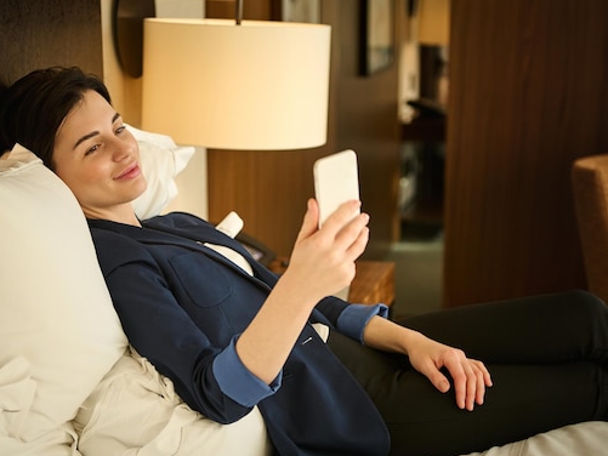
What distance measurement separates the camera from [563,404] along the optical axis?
1.74 m

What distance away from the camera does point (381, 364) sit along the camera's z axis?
6.00ft

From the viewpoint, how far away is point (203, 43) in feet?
7.15

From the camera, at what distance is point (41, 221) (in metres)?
1.39

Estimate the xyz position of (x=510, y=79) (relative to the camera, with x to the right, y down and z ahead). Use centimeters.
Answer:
(75, -54, 369)

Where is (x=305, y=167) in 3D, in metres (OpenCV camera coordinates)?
(0.00, -0.22, 3.69)

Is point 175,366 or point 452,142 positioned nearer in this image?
point 175,366

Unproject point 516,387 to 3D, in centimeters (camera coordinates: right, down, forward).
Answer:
(36, 27, 174)

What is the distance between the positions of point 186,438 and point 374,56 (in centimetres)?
343

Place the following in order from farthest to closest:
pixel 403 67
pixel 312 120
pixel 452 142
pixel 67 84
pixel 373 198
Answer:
pixel 403 67
pixel 373 198
pixel 452 142
pixel 312 120
pixel 67 84

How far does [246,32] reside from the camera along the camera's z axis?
2161mm

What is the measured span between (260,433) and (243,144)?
83 cm

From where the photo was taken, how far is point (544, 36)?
11.9ft

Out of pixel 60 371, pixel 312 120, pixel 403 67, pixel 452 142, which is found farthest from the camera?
pixel 403 67

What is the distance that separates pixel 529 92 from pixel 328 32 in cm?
158

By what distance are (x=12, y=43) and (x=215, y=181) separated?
1.30 m

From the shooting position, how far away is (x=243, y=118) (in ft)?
7.28

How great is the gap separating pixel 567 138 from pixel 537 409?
2.12m

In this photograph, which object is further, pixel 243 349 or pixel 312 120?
pixel 312 120

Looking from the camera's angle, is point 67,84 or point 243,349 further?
point 67,84

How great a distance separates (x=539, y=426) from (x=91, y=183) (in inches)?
33.5

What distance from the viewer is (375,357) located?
72.6 inches

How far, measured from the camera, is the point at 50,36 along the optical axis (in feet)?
6.08
